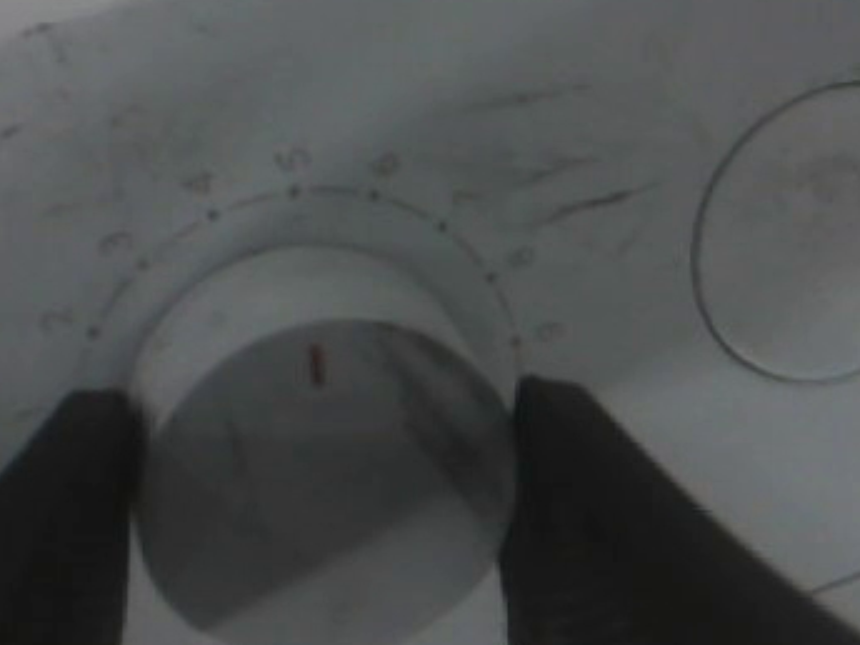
Assuming the lens faces north, is the round white dial west or east of the round button at [831, 228]?
1) east
2) west
2
Stitching this image onto the left end of a panorama, would the round button at [831, 228] sit nearer the stitch line than the far edge?
1) no
2) yes
2
Suppose the photo is turned upside down. Does the round white dial end up nearer the top than the round button at [831, 228]?
1) yes
2) no
1
If the image is read out row by row starting from the top, is the round button at [831, 228] reached before the round white dial?
1) no
2) yes
2
